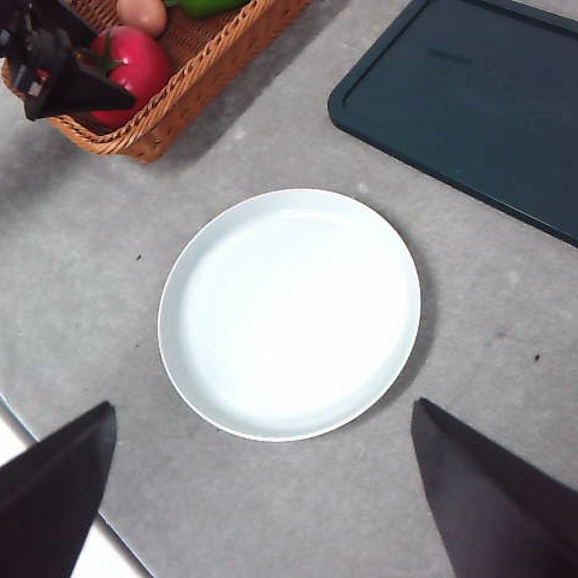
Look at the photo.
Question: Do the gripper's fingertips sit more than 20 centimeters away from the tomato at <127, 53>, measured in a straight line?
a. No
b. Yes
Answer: b

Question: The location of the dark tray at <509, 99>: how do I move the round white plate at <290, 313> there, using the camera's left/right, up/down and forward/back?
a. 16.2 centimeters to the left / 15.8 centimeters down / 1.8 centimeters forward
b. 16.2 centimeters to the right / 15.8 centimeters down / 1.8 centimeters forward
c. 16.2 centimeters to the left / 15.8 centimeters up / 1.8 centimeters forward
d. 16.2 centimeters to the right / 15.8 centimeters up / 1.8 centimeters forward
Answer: d

